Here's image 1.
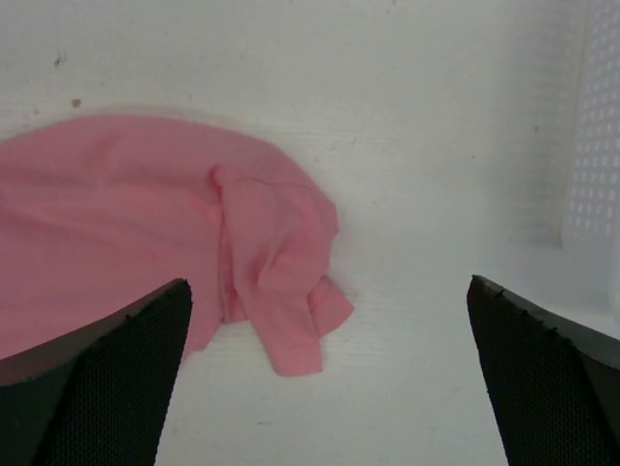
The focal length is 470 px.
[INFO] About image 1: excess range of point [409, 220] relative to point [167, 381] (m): 0.204
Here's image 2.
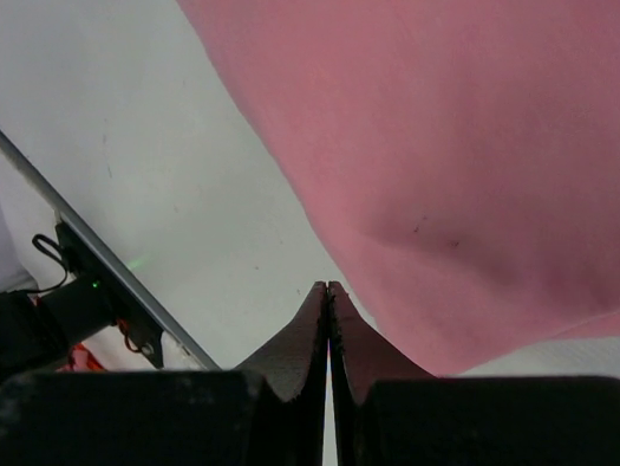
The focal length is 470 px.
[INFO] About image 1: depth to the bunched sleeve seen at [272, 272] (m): 0.284
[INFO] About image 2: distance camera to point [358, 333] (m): 0.098
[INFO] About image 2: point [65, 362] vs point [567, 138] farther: point [65, 362]
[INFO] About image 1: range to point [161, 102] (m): 0.298
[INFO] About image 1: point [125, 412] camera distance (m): 0.104
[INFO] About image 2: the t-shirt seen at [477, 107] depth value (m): 0.131
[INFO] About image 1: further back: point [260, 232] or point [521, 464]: point [260, 232]
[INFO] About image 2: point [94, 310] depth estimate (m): 0.501
